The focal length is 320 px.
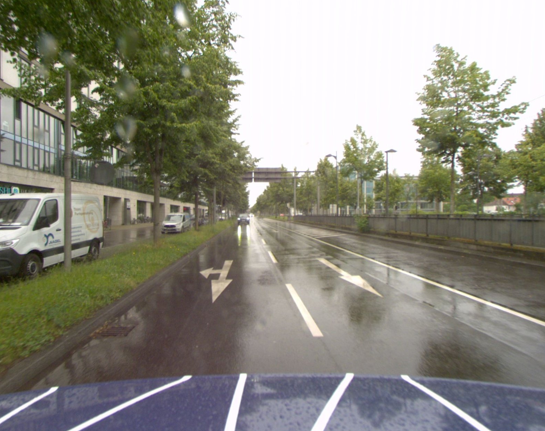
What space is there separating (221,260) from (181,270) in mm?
1708

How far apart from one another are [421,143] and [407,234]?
5.06 m

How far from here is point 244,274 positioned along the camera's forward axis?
8553 millimetres

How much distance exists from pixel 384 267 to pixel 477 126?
6.82 metres

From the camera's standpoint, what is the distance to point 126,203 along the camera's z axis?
4000 cm

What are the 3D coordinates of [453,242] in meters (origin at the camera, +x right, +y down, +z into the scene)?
(6.59, 0.98, 12.34)

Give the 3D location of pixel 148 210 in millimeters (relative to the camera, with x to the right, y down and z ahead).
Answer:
(-21103, -938, 51544)

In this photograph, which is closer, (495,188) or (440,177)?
(440,177)

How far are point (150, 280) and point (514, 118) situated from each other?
42.5 feet

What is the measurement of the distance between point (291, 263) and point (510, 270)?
5.74 meters

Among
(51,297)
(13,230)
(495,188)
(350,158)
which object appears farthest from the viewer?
(495,188)

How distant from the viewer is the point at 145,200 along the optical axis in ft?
163

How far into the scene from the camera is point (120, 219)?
39974mm

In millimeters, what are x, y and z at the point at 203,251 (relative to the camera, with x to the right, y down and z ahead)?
(-3172, 1625, 14064)

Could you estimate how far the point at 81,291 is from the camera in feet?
18.6

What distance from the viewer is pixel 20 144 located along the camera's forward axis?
21.6 metres

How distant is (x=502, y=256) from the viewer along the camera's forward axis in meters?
9.93

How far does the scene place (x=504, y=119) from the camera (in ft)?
39.1

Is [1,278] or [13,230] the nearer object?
[1,278]

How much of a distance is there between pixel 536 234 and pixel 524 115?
5029mm

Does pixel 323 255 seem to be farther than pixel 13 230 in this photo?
Yes

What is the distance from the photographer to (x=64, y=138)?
22.1 ft

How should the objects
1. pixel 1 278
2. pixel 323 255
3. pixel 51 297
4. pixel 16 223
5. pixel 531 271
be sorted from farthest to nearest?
pixel 323 255
pixel 531 271
pixel 16 223
pixel 1 278
pixel 51 297
